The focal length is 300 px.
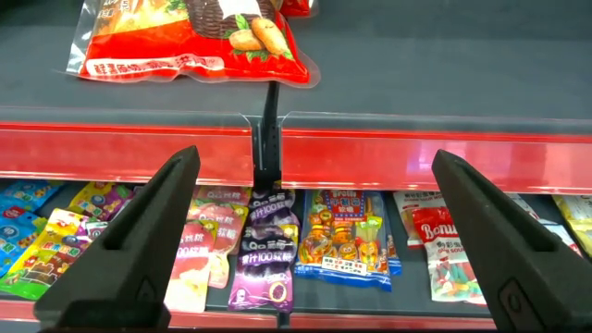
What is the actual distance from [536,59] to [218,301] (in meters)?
0.557

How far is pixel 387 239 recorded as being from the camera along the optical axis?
596 millimetres

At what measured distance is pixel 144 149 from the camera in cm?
22.2

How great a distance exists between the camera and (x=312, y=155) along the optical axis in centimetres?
22.3

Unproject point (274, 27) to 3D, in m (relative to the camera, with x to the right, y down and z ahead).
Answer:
(-0.016, -0.111, 0.233)

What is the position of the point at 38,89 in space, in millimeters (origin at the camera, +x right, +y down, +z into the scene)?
(-205, -65, 239)

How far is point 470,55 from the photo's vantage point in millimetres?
268

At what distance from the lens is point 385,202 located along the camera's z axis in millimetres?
647

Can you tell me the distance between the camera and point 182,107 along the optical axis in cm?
22.1

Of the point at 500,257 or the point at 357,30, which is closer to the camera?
the point at 500,257

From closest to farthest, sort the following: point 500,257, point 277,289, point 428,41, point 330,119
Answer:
point 500,257 < point 330,119 < point 428,41 < point 277,289

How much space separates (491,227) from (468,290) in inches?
21.07

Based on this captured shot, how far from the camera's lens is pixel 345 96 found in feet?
0.757

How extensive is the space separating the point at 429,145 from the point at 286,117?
105 mm

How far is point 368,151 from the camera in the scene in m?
0.221

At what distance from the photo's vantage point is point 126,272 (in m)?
0.071

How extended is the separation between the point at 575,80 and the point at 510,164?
98 millimetres

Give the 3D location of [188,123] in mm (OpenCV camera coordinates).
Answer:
(-77, -34, 217)

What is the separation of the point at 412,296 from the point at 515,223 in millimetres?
521

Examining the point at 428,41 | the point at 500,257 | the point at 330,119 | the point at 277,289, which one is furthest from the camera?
the point at 277,289

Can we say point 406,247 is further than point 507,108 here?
Yes

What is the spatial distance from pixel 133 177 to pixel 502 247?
23.5 centimetres

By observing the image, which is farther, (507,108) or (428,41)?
(428,41)
